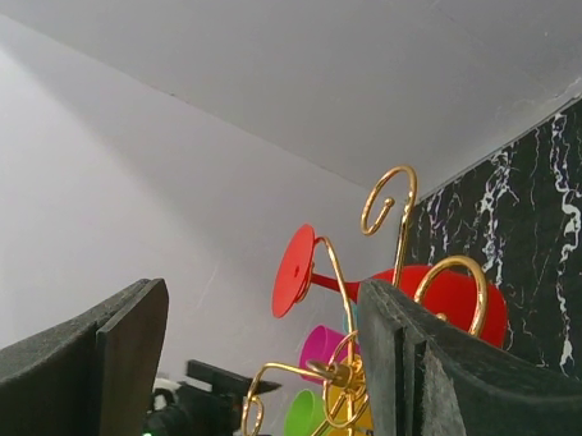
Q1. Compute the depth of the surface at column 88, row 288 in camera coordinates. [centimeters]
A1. 76.9 centimeters from the camera.

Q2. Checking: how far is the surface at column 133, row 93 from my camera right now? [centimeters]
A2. Around 91.3 centimeters.

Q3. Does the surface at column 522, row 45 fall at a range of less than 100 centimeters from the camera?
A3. Yes.

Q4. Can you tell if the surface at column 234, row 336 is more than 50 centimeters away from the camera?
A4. Yes.

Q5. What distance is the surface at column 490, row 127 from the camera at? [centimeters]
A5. I'd estimate 81.6 centimeters.

